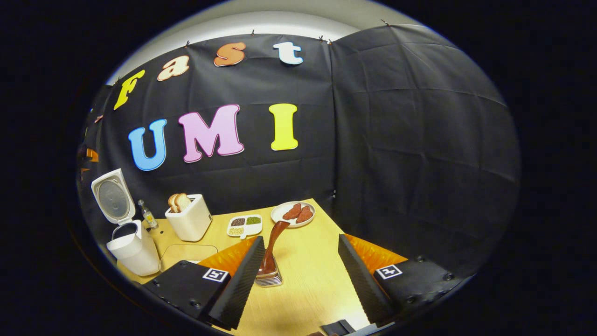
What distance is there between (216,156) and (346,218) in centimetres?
97.4

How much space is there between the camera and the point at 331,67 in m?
0.878

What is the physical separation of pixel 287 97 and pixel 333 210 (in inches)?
38.05

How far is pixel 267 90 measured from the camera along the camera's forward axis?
75.0 cm

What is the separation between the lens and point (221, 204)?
772mm

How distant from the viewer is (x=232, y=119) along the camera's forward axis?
71.1 cm

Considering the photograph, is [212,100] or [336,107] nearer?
[212,100]

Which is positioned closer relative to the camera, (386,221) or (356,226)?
(386,221)

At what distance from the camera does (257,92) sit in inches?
28.79

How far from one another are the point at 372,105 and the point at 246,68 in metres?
0.801

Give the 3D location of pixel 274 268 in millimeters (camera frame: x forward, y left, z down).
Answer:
(270, 56, 252)

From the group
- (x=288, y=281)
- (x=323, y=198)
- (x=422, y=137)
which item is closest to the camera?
(x=288, y=281)

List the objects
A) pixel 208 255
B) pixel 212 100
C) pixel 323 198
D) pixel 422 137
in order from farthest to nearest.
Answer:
pixel 323 198, pixel 212 100, pixel 422 137, pixel 208 255

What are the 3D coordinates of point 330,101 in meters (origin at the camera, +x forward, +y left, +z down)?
(0.931, -0.224, -0.561)

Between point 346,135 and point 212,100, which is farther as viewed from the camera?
point 346,135

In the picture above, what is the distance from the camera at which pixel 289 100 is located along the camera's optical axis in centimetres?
81.7

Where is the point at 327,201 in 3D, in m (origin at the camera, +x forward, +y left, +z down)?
(1.075, -0.208, 0.253)

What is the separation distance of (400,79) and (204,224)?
1.318 meters

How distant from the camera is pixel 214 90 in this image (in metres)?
0.623

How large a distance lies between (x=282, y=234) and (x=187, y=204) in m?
0.431

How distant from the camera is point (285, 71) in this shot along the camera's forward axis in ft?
2.490

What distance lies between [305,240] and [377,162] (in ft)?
2.054

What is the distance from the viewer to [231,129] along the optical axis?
2.367ft
